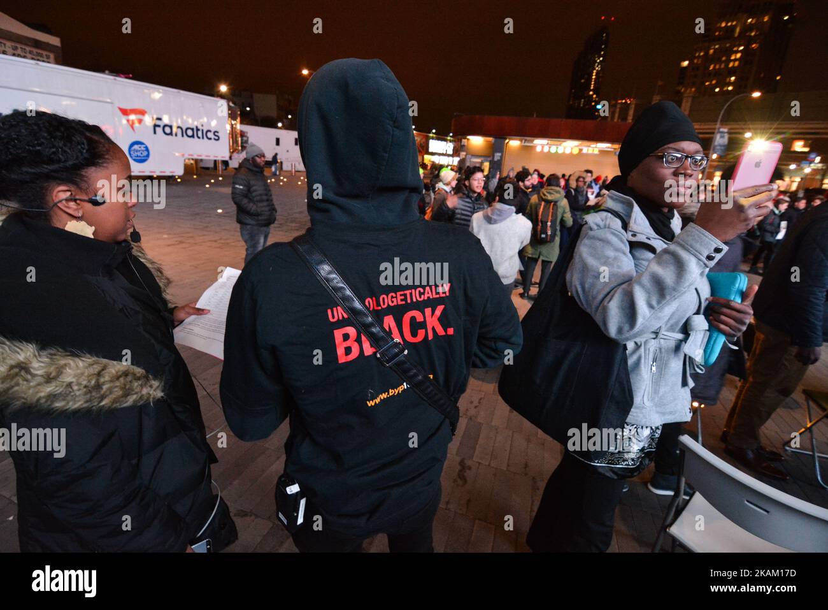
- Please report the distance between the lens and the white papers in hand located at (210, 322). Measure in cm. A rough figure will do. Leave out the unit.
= 100
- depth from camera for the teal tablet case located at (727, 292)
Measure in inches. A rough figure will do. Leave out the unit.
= 38
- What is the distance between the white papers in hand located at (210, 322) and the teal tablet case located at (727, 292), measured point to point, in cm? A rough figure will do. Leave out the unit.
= 111
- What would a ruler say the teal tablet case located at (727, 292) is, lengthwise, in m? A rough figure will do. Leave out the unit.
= 0.20
